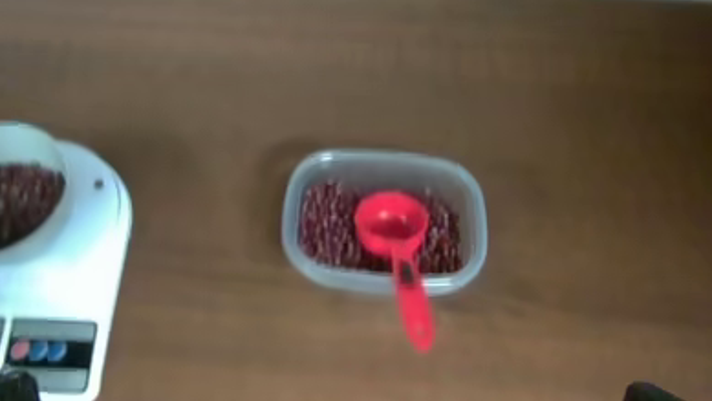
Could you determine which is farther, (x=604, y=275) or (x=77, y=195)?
(x=604, y=275)

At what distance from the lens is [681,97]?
663 millimetres

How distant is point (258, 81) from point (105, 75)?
0.162m

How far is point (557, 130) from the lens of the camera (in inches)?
24.67

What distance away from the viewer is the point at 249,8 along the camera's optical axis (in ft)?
2.227

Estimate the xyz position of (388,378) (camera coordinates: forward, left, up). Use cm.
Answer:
(48.6, -2.6, -14.4)

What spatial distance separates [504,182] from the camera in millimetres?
590

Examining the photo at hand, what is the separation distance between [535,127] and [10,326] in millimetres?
521

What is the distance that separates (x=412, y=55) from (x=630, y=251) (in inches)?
11.87

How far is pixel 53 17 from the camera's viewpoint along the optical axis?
0.648m

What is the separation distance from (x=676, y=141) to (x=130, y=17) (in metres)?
0.609

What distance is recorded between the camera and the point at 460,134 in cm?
61.4

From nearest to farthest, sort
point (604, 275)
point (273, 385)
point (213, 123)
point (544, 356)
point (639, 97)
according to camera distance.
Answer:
point (273, 385) < point (544, 356) < point (604, 275) < point (213, 123) < point (639, 97)

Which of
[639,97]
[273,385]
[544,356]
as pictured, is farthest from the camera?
[639,97]

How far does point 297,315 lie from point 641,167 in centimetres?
38.0

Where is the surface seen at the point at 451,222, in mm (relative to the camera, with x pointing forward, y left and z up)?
(510, -81, -19)

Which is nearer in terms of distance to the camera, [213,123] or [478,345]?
[478,345]

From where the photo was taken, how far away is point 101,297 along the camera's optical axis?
0.476m

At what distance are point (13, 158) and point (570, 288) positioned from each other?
49.7cm

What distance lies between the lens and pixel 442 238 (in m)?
0.500

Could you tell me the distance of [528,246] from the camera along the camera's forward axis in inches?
21.89

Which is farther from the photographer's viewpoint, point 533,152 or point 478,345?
point 533,152

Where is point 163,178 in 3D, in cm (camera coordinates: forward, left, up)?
(55.9, 18.3, 2.1)
